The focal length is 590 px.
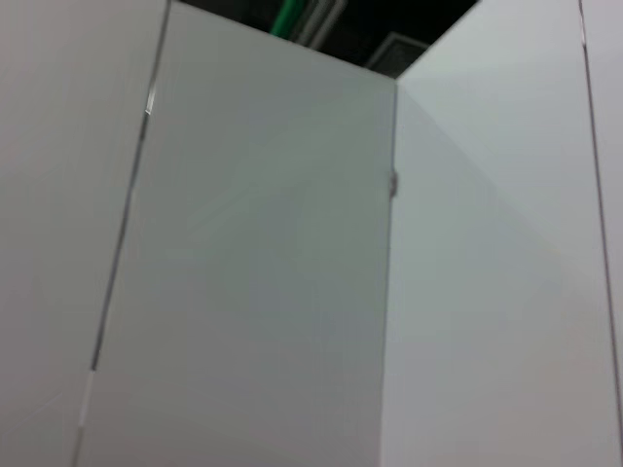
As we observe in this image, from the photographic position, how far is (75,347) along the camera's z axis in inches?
28.44

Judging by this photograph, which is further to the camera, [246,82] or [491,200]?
[246,82]

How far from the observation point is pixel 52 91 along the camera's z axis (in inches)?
31.56

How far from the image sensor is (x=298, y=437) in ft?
2.636

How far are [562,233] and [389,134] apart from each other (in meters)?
0.446

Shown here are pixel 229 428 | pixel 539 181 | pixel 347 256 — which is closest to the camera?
pixel 539 181

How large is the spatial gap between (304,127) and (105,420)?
50.9cm

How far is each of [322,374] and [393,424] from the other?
4.63 inches

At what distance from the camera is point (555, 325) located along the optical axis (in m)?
0.590

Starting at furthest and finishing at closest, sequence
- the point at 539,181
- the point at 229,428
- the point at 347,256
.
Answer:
1. the point at 347,256
2. the point at 229,428
3. the point at 539,181

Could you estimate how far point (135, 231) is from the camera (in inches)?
31.06

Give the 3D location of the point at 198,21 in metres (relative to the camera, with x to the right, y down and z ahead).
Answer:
(-0.187, -0.334, 0.929)

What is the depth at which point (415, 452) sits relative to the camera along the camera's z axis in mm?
745

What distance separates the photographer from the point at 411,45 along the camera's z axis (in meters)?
3.199

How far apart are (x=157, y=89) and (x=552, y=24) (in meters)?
0.537

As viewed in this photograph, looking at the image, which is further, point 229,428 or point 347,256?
point 347,256

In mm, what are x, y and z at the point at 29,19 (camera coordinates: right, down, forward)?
(-398, -298, 821)

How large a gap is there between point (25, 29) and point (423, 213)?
61.1cm

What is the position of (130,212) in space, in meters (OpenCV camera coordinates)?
(-0.251, -0.031, 0.794)

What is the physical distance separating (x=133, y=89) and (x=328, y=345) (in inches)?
18.14

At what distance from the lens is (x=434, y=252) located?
0.814m

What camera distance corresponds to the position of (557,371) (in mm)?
573

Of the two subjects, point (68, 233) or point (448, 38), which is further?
point (448, 38)
